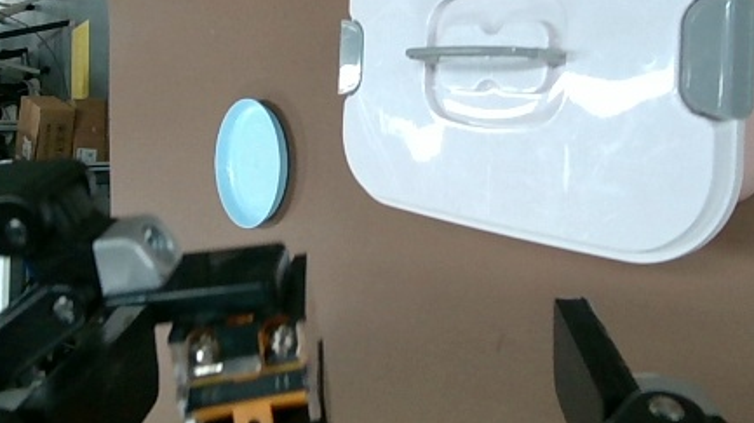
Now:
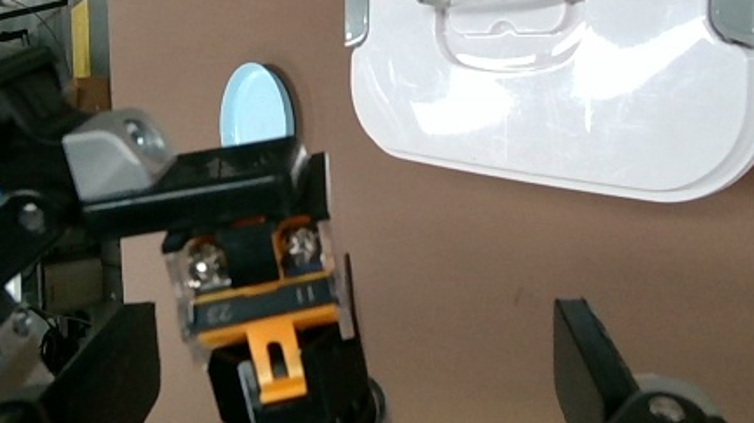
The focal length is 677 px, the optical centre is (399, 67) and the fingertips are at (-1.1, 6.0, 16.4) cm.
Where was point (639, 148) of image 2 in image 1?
[613, 210]
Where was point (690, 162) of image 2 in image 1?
[660, 226]
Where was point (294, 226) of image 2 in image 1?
[276, 323]
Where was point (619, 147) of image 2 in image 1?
[594, 207]
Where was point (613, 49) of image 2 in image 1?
[591, 114]
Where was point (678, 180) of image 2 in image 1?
[649, 242]
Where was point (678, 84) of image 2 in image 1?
[650, 150]
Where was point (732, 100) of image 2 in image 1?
[699, 168]
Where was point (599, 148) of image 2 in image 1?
[576, 208]
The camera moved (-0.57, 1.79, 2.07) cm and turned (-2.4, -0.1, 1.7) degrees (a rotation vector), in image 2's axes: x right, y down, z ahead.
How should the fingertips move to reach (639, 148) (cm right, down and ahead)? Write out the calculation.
Same point in image 1: (613, 210)
Lens distortion: small
Without the rotation = (613, 210) rotated by (2.4, 0.1, -1.7) degrees = (616, 174)
Disparity in y = 174 − 148 = 26 px
Pixels from centre = 174 − 67 = 107 px
Depth = (focal length × move down − pixels from centre × move ahead) / disparity = (677 × 1.79 − 107 × 2.07) / 26 = (1211.83 − 221.49) / 26 = 990.34 / 26 = 38.1 cm
Right of the camera = (x − centre x) × depth / focal length = (639 − 399) × 38.1 / 677 = 13.5 cm
Down from the camera = (y − centre y) × depth / focal length = (148 − 67) × 38.1 / 677 = 4.6 cm
From the fingertips = (right, down, depth) − fingertips = (13.5, 4.6, 38.1) − (-1.1, 6.0, 16.4) = (14.6, -1.4, 21.7) cm
If I closed now, would that point be between the fingertips? no
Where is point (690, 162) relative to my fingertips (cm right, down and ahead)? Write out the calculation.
Same point in image 1: (660, 226)
Lens distortion: small
Without the rotation = (660, 226) rotated by (2.4, 0.1, -1.7) degrees = (663, 189)
Disparity in x = 663 − 690 = -27 px
Pixels from centre = 663 − 399 = 264 px
Depth = (focal length × move right − pixels from centre × move ahead) / disparity = (677 × (-0.57) − 264 × 2.07) / (-27) = (-385.89 − 546.48) / (-27) = -932.37 / (-27) = 34.5 cm
Right of the camera ≈ 15.0 cm
Down from the camera ≈ 4.9 cm
From the fingertips = (right, down, depth) − fingertips = (15.0, 4.9, 34.5) − (-1.1, 6.0, 16.4) = (16.1, -1.1, 18.1) cm
If I closed now, would that point be between the fingertips? no
